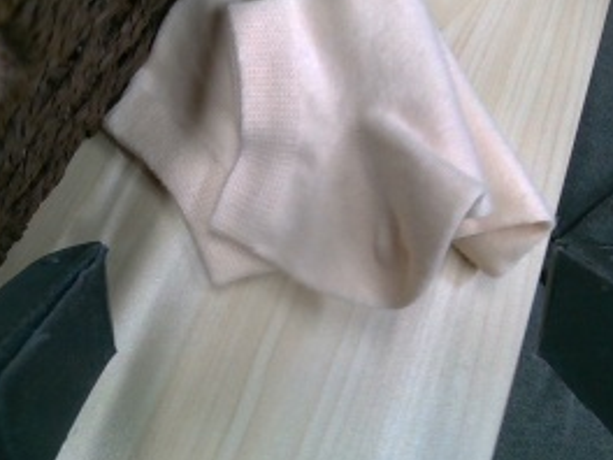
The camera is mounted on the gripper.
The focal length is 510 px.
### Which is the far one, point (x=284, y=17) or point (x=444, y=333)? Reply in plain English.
In terms of distance to the camera, between point (x=284, y=17) and point (x=444, y=333) the larger belongs to point (x=444, y=333).

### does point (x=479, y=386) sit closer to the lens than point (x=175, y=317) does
Nope.

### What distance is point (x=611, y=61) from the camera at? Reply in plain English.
The depth of point (x=611, y=61) is 0.298 m.

